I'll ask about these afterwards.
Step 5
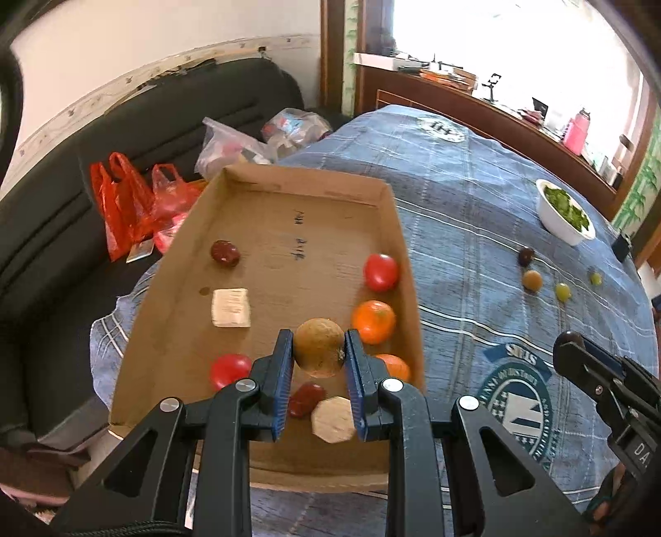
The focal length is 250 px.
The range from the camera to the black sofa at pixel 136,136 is 67.2 centimetres.
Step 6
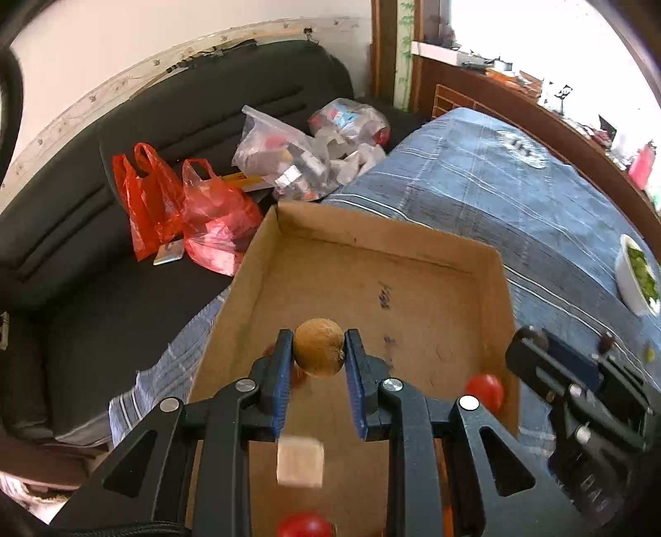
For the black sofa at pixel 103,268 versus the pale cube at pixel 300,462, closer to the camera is the pale cube.
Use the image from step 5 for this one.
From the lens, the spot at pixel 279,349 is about 10.3 centimetres away.
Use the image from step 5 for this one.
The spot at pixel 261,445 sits 14.4 centimetres from the camera.
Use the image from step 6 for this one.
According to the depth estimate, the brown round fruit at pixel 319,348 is 10.8 centimetres from the camera.
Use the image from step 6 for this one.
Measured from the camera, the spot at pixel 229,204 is 59.4 centimetres away.
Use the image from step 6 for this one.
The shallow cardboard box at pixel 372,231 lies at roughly 20.9 centimetres from the camera.
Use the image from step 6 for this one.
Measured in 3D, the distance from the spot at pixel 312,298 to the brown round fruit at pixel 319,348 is 8.8 centimetres.
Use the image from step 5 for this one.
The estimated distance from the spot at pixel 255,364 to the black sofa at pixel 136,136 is 102.2 centimetres.
